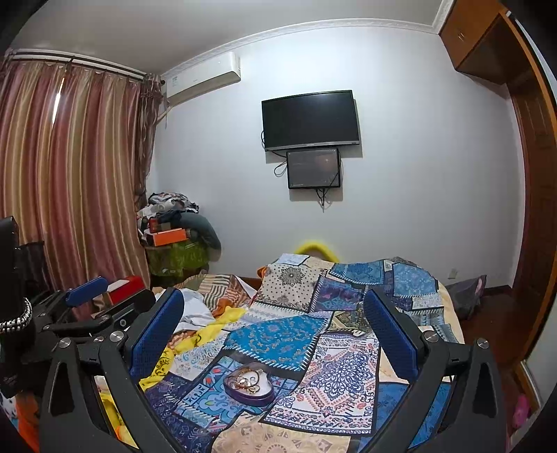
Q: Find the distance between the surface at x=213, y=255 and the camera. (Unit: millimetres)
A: ~2071 mm
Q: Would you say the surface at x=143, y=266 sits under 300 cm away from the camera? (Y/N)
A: Y
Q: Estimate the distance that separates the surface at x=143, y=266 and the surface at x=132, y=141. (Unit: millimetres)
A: ~1273 mm
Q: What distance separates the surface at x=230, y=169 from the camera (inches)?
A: ~72.4 in
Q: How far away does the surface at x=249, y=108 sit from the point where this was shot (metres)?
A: ~1.665 m
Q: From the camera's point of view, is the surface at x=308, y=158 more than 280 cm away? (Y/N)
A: N
